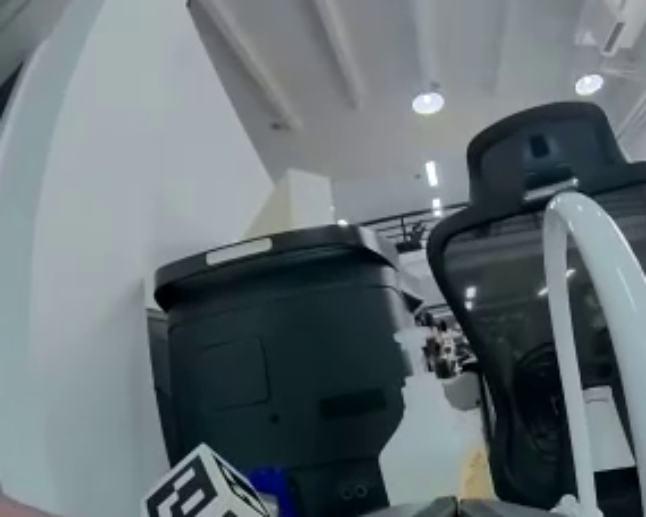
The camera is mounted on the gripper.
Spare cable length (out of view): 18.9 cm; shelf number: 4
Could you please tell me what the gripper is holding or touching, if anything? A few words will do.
Nothing that can be seen

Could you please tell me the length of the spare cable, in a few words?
18.9 cm

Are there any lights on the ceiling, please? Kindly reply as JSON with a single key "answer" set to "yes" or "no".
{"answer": "yes"}

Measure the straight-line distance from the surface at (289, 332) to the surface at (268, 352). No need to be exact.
5 centimetres

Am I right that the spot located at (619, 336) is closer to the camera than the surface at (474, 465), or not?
Yes

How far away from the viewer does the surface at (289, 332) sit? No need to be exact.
66 centimetres

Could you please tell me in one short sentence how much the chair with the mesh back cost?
I can't tell the chair's price from a photo.

